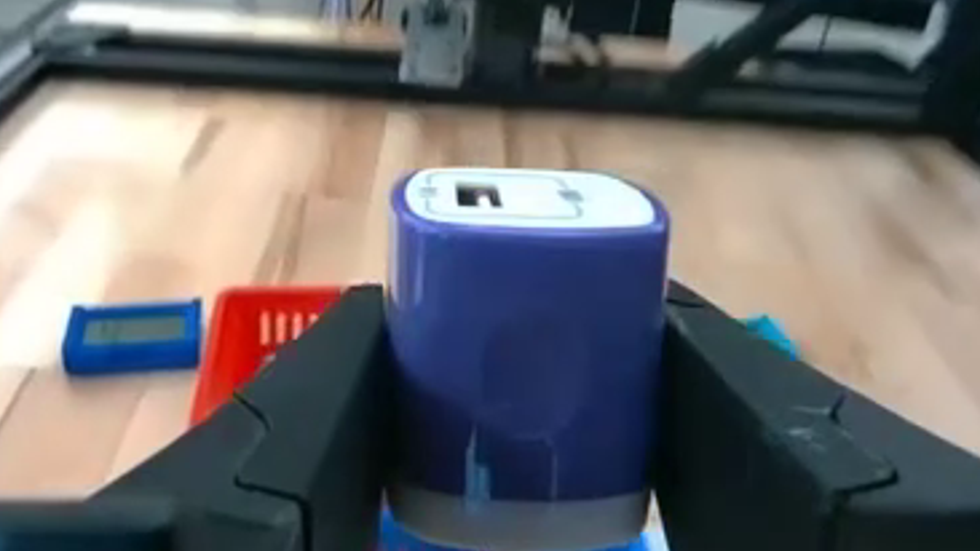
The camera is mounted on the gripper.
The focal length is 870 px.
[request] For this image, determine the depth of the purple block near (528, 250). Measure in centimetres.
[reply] I'd estimate 8.2 cm.
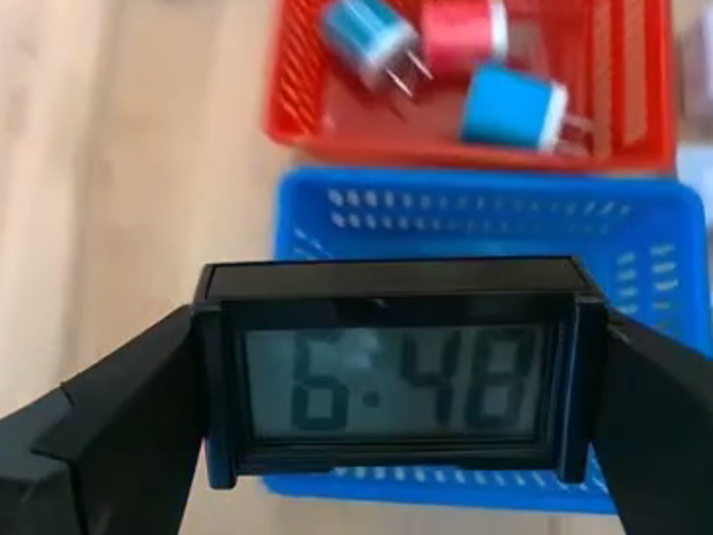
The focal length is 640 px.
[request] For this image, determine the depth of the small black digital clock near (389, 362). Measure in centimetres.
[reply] I'd estimate 9.3 cm.
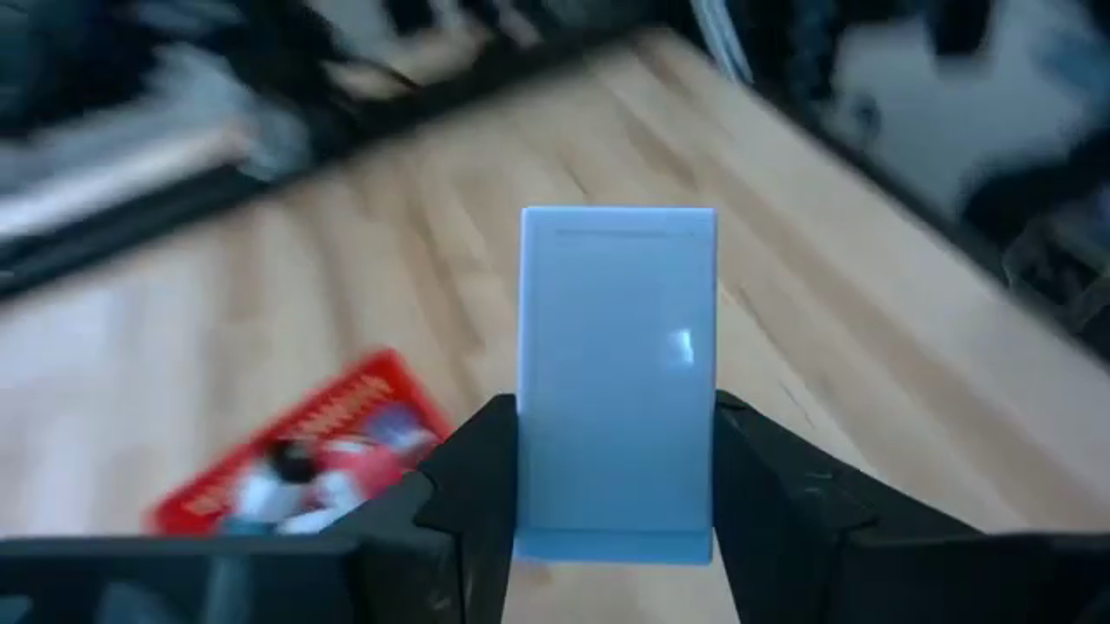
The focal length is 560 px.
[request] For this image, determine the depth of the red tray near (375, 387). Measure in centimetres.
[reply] I'd estimate 32.7 cm.
